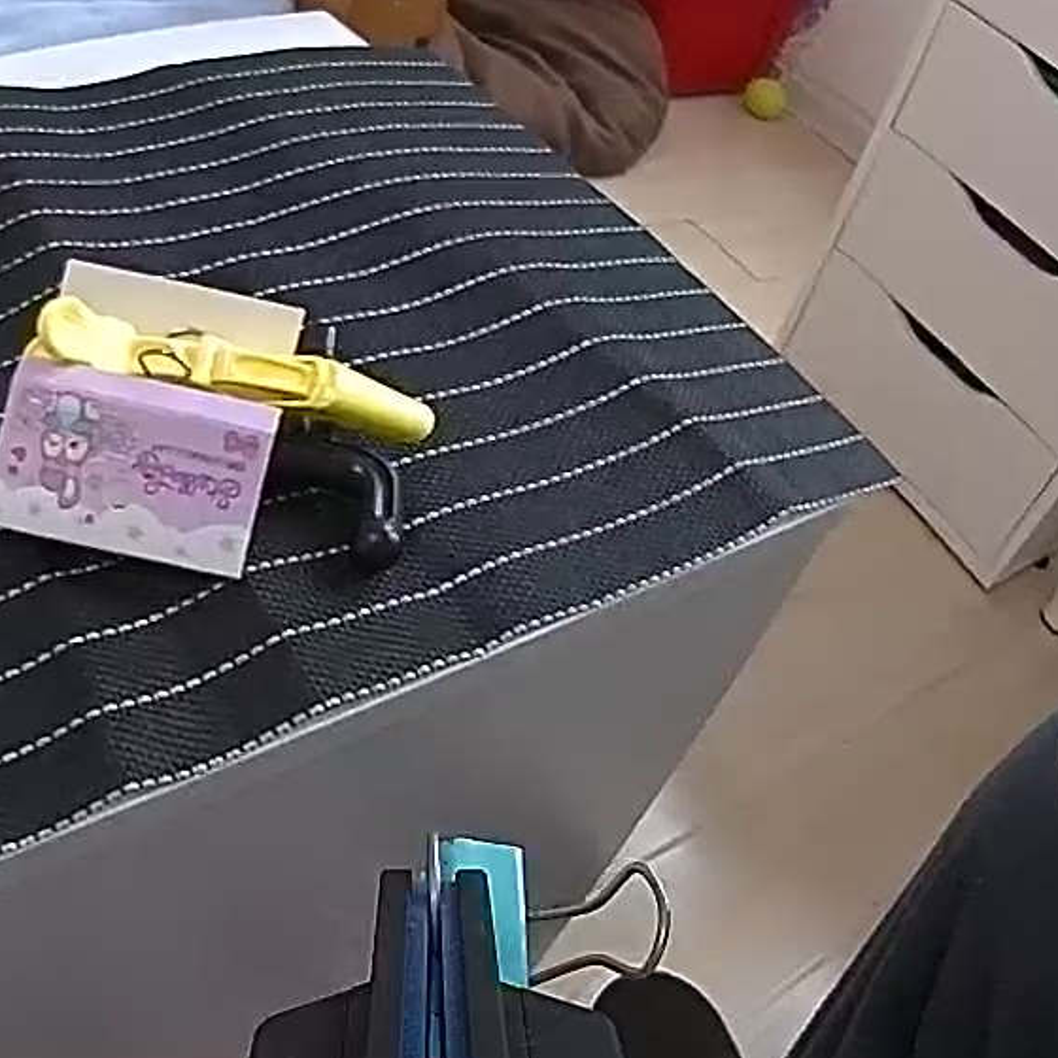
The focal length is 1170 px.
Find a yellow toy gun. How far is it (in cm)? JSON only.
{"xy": [308, 384], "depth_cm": 28.0}
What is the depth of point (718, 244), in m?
1.36
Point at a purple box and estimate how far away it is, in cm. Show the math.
Pixel: (140, 469)
Endpoints: (109, 552), (148, 381)
Size in the image = √((148 − 109)² + (552 − 381)²) = 175 px
True size ≈ 4.1 cm
Depth = focal length × true size / size in the image = 1170 × 4.1 / 175 = 27.4 cm
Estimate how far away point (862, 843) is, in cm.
86.3
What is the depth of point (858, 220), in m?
1.05
